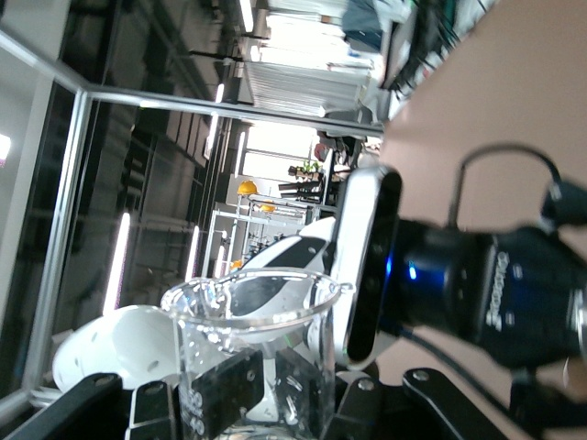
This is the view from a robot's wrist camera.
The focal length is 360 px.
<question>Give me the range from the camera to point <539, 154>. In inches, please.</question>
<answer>~17.3 inches</answer>
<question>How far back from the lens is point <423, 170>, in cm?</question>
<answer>~85.3 centimeters</answer>
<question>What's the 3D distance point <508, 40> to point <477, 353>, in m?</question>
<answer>~0.485 meters</answer>
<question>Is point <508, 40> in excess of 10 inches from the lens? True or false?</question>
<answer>True</answer>
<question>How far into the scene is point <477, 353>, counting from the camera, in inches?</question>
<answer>~20.0 inches</answer>
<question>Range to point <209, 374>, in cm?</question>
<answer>~9.6 centimeters</answer>
